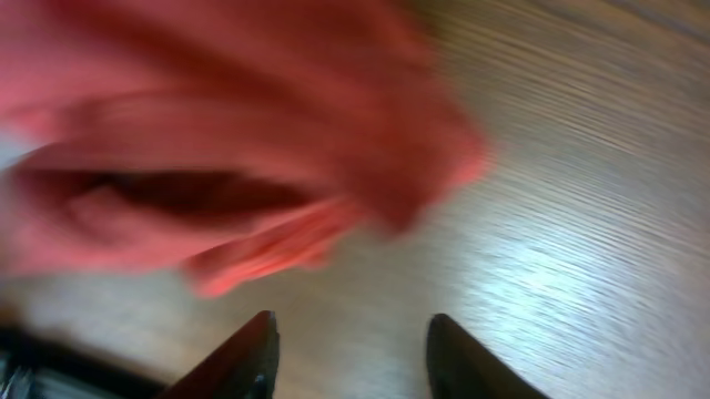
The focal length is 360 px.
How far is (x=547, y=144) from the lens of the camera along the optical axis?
15.6cm

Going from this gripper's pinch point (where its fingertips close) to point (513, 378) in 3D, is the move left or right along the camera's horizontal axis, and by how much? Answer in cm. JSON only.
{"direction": "right", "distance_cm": 2.7}

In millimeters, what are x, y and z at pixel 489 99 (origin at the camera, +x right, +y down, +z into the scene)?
(58, -42, 152)

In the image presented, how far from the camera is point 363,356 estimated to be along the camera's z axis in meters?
0.229

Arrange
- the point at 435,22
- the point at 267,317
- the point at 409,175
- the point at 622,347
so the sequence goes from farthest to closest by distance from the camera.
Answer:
the point at 622,347
the point at 409,175
the point at 435,22
the point at 267,317

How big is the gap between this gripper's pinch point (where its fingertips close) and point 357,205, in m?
0.083

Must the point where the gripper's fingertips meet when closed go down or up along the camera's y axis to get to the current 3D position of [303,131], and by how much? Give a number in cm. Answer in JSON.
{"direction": "up", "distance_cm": 6.3}

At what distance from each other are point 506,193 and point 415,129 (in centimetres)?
5.3

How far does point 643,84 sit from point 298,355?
233 mm

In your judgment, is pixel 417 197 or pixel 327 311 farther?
pixel 327 311

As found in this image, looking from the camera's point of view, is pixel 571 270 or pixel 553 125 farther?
pixel 571 270

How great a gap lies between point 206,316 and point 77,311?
10.5cm

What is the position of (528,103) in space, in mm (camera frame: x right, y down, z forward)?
(74, -40, 150)

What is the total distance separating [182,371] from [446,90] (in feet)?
0.882

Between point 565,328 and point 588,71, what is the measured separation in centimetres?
13.4

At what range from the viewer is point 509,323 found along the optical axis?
19.8 cm

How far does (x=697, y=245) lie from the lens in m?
0.163

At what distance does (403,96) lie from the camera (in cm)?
15.5

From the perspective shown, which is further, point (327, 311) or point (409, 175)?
point (327, 311)

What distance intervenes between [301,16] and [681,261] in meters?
0.204

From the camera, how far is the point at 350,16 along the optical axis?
0.143 m

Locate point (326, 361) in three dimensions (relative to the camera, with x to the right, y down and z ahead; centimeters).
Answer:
(-1.6, 10.8, 23.6)

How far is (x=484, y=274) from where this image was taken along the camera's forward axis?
0.188 metres

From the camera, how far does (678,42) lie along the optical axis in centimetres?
13.3

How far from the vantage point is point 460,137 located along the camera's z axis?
0.160 m

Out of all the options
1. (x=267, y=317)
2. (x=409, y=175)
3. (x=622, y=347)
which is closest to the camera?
(x=267, y=317)

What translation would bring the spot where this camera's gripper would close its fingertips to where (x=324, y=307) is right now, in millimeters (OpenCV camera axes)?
(-16, 31, 122)
